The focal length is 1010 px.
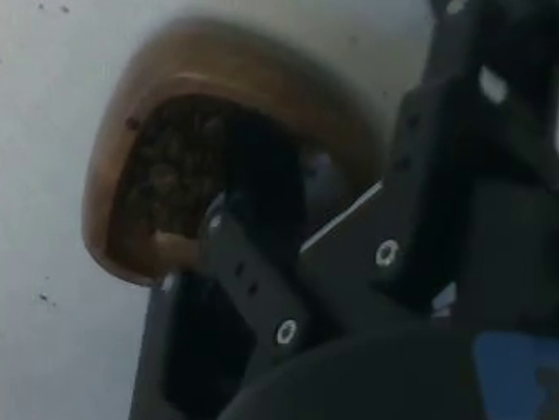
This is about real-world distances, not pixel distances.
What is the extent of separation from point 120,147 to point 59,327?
119mm

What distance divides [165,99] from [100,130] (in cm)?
2.7

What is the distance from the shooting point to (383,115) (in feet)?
0.917

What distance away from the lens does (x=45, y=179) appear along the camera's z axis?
0.303 metres

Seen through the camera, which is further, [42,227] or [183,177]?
[42,227]

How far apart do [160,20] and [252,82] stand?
0.033 meters

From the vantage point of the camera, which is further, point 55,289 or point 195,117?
point 55,289

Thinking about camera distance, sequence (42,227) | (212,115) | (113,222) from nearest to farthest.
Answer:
(212,115) < (113,222) < (42,227)

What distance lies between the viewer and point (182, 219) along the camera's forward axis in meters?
0.295

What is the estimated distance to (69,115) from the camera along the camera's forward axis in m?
0.284

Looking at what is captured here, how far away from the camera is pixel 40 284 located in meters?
0.338

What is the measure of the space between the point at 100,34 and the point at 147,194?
0.155 feet

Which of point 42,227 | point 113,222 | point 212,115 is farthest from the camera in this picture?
point 42,227

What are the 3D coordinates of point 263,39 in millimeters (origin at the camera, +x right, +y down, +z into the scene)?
(-4, -45, 263)

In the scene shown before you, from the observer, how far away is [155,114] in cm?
25.4

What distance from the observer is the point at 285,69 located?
260mm

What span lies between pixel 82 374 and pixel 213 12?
0.171m

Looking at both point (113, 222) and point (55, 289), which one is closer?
point (113, 222)

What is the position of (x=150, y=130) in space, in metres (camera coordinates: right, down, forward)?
(-0.033, -0.020, 0.260)

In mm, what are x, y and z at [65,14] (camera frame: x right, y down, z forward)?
(-56, -51, 260)

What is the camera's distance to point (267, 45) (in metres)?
0.264

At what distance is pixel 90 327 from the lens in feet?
1.161
